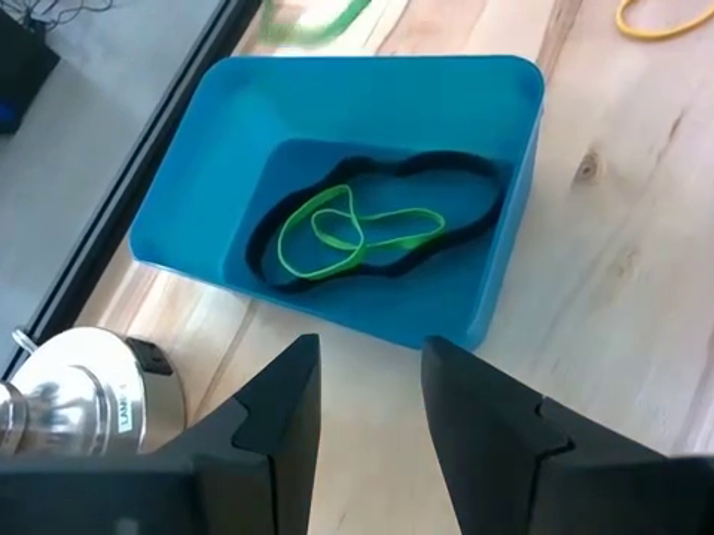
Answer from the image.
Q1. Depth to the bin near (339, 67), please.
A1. Approximately 24.0 cm.

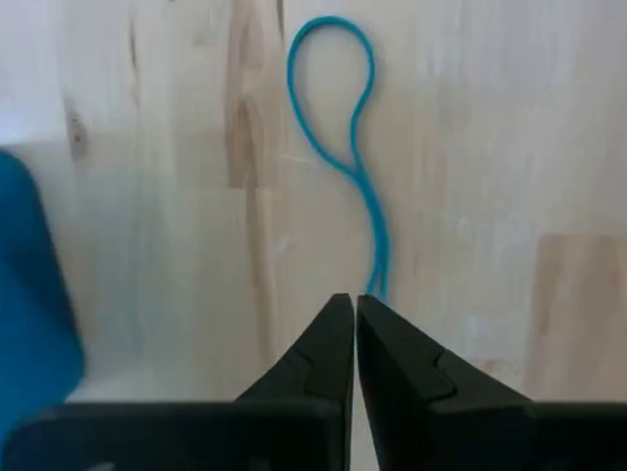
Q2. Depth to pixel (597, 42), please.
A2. Approximately 12.9 cm.

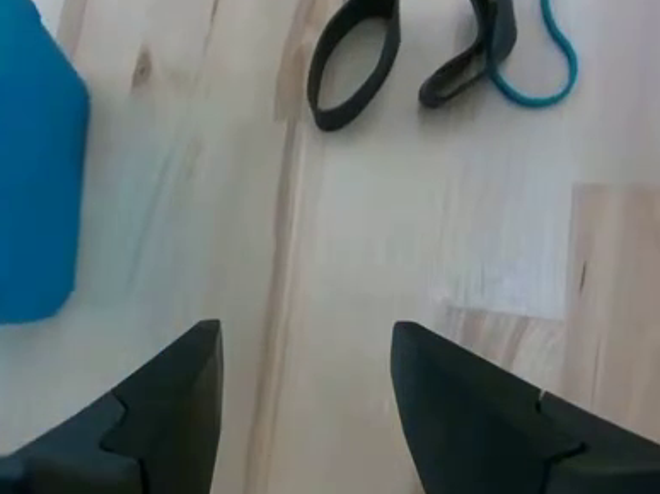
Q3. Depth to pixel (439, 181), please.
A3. Approximately 20.8 cm.

